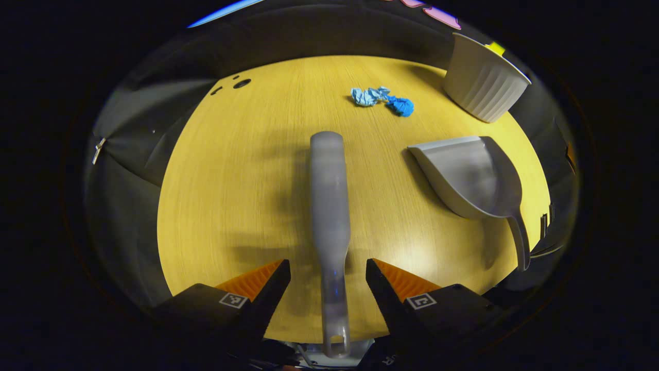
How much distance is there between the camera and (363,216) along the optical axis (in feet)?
0.593

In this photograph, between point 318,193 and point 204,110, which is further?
point 204,110

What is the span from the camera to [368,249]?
0.544ft

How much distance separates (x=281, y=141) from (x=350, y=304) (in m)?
0.255

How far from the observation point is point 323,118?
239 mm

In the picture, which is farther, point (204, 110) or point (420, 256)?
point (204, 110)

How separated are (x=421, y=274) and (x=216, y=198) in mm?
289

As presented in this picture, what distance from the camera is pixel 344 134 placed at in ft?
0.740

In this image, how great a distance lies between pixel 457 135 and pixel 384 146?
165 millimetres

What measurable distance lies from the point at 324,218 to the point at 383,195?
0.304ft

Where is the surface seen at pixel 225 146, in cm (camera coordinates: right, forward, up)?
(-17.2, 22.5, 7.9)

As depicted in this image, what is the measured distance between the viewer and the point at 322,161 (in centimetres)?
14.6

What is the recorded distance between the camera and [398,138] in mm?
222

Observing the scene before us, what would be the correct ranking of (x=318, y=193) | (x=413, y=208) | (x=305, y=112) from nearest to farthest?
(x=318, y=193) < (x=413, y=208) < (x=305, y=112)

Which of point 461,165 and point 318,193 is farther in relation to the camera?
point 461,165

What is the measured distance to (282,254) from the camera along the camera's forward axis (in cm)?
16.4

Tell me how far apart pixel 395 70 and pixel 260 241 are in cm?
51.4

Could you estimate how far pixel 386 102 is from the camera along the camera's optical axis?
0.255 meters

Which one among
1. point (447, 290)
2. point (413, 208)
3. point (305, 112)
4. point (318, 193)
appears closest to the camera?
point (447, 290)

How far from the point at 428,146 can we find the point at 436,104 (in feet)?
0.562

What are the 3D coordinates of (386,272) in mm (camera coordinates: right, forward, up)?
(45, 108, -75)

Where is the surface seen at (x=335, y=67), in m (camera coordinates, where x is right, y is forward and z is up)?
(0.015, 0.311, 0.351)

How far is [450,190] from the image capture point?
0.477ft
